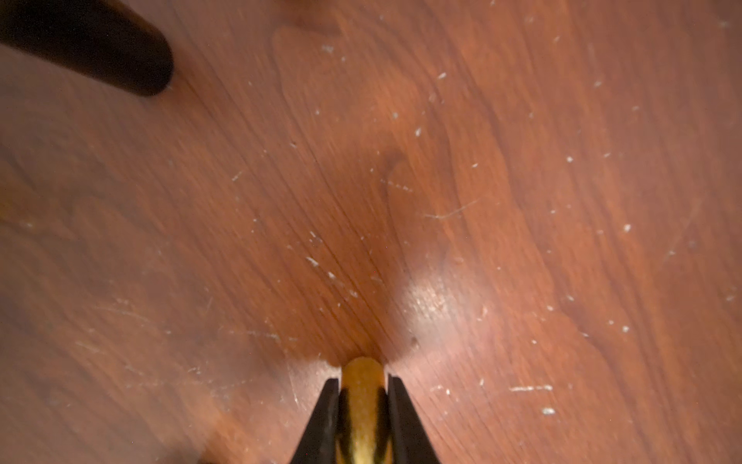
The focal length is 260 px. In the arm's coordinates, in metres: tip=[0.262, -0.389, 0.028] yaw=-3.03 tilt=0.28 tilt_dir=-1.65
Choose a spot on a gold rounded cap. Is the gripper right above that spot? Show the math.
Gold rounded cap: at (363, 373)
Where the gripper would land: (365, 386)
Gap right in the image ~ -0.001 m
Gap up in the image ~ 0.006 m
Image right, in the arm's axes = (cos(yaw), sin(yaw)) = (cos(-3.03), sin(-3.03)) = (-0.994, -0.111)
Image up, in the arm's axes = (-sin(yaw), cos(yaw)) = (0.111, -0.994)
Move = gap right * image right + gap up * image up = -0.001 * (-0.994, -0.111) + 0.006 * (0.111, -0.994) = (0.002, -0.006) m
New position = tip + move = (0.262, -0.389) + (0.002, -0.006) = (0.264, -0.395) m
Distance to move = sqrt(0.002**2 + (-0.006)**2) = 0.006 m
Lined up (within 0.02 m)? 0.006 < 0.02, so yes
